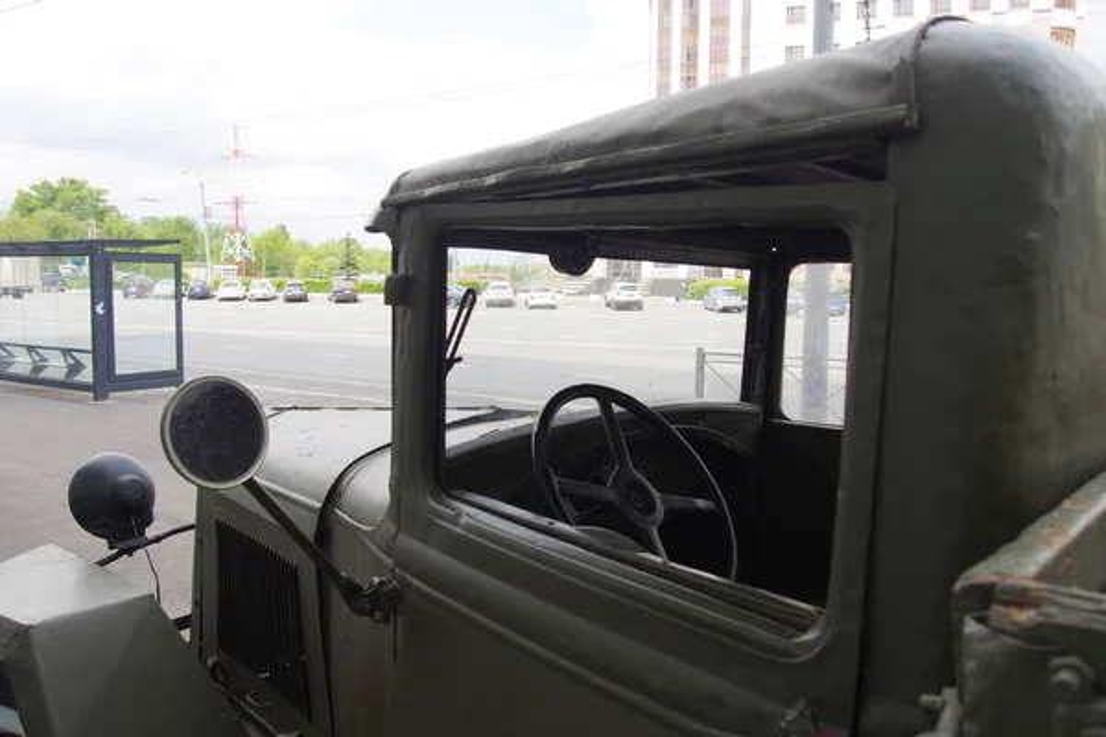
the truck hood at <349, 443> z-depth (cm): 333.8
